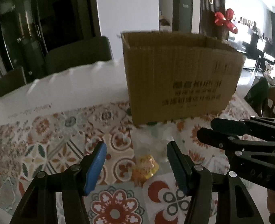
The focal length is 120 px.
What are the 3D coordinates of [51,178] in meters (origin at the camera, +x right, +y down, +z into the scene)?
(-0.060, 0.046, 0.061)

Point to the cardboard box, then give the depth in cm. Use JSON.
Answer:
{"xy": [180, 75], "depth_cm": 17.3}

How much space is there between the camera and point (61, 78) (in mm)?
434

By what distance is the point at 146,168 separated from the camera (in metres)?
0.168

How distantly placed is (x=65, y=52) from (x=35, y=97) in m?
0.276

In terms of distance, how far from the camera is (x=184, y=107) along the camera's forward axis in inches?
8.93

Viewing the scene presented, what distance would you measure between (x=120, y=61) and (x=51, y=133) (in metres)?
0.390

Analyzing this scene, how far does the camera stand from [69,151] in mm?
207

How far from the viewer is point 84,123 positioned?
0.850 ft

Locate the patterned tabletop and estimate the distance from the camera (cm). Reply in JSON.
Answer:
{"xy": [43, 146], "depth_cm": 21.2}

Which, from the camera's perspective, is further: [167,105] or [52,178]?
[167,105]

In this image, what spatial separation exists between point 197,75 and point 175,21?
3.460m

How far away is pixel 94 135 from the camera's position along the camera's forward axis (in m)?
0.235

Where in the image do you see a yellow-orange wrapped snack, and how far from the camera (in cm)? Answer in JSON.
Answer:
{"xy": [145, 165], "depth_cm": 17.1}

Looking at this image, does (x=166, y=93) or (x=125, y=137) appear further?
(x=125, y=137)

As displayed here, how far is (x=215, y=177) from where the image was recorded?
65 millimetres

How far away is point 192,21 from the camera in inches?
73.63

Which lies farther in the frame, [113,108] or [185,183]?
[113,108]

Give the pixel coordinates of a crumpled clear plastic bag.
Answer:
(154, 138)

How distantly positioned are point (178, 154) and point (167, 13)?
3.885 meters

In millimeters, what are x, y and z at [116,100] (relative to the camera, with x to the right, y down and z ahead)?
(-53, -29, 309)
